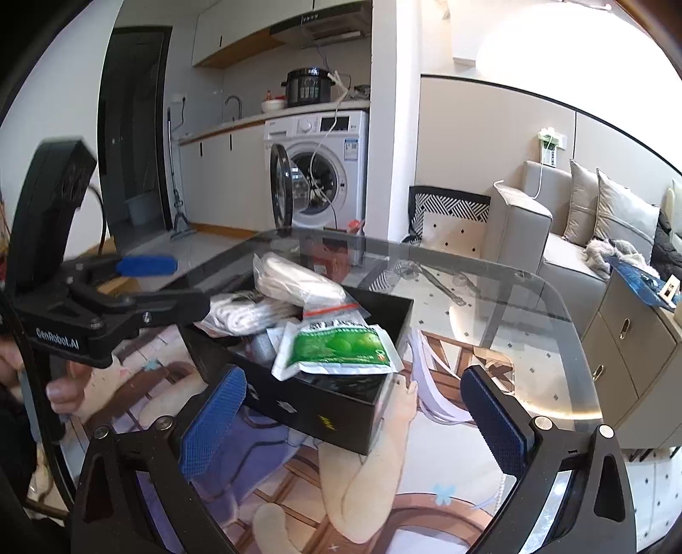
Does the photo show a green pouch? Write 1 for yes and 0 for no.
1
how far away is the surface at (443, 272) from the desk @ (533, 298)
Use centimeters.
19 centimeters.
